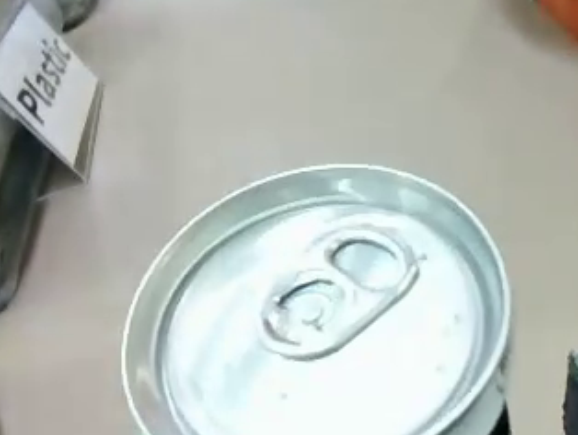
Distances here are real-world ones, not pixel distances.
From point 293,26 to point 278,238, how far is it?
0.36 metres

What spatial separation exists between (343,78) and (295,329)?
0.30 m

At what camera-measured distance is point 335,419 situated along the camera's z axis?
0.08 m

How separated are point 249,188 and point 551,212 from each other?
18.8 centimetres

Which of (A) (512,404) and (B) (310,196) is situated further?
(A) (512,404)

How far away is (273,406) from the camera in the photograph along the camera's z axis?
3.40 inches

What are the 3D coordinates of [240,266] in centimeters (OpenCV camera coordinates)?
(-0.8, 0.8, 10.5)

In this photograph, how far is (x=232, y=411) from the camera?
0.288 feet

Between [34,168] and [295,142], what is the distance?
15.5 cm

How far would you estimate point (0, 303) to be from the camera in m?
0.30

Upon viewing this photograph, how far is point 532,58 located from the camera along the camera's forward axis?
13.69 inches

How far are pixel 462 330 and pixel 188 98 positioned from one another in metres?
0.34

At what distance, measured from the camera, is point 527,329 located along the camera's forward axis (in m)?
0.22

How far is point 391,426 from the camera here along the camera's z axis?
3.14 inches

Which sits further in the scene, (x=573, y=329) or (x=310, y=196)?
(x=573, y=329)

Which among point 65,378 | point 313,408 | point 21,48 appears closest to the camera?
point 313,408

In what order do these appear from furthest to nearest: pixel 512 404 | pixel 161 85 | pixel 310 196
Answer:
pixel 161 85, pixel 512 404, pixel 310 196

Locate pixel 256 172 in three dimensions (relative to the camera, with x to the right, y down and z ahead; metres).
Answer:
(-0.016, -0.022, 0.330)

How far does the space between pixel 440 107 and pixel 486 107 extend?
24 millimetres

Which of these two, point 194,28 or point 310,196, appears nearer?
point 310,196

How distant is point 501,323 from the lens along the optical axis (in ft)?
0.28

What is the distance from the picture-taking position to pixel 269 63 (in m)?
0.41

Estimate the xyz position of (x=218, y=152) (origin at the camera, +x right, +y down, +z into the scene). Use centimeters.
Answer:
(-3.8, -3.5, 35.3)
